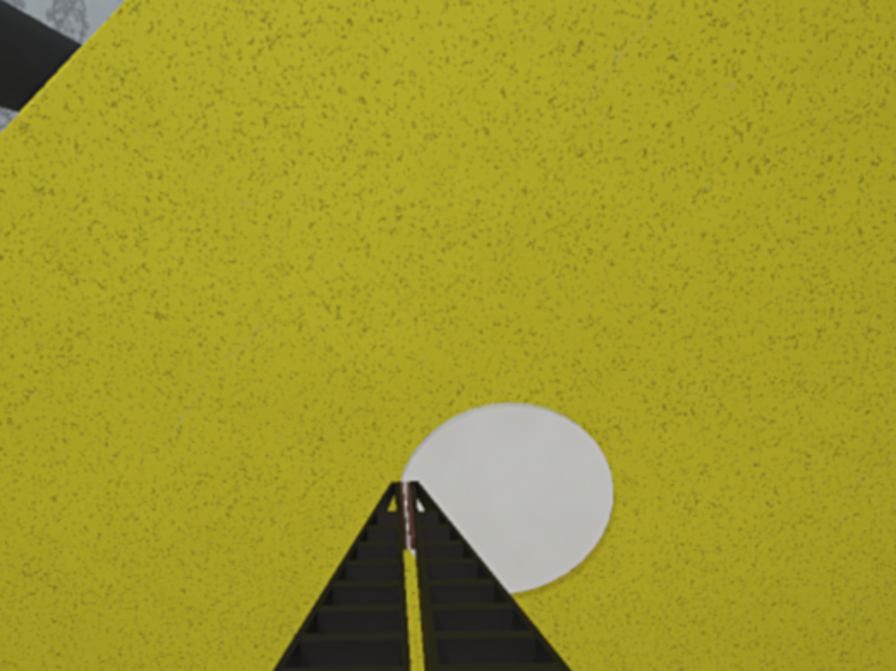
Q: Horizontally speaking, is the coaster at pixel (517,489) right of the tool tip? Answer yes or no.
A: Yes
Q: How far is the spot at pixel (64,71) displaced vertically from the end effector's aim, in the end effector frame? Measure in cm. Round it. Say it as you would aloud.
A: Fifteen centimetres up
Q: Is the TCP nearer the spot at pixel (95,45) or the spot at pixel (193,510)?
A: The spot at pixel (193,510)
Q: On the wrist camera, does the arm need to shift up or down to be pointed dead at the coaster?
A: Down
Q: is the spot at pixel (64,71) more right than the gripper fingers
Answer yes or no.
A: No
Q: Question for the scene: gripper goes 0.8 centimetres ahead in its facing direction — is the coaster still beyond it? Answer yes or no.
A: Yes
